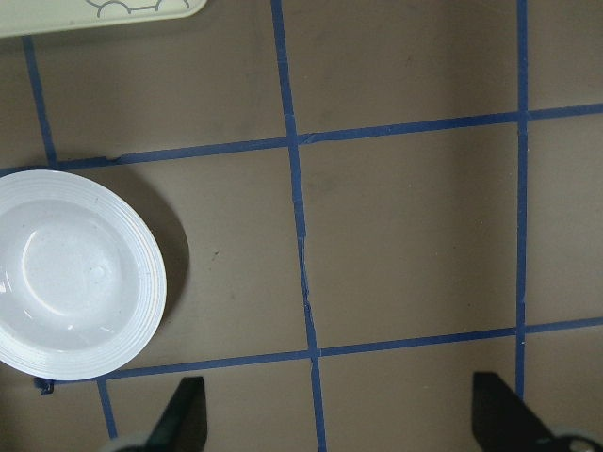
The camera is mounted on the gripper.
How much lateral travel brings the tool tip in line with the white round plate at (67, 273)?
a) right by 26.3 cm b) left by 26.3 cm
b
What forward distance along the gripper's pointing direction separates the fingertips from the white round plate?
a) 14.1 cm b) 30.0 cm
b
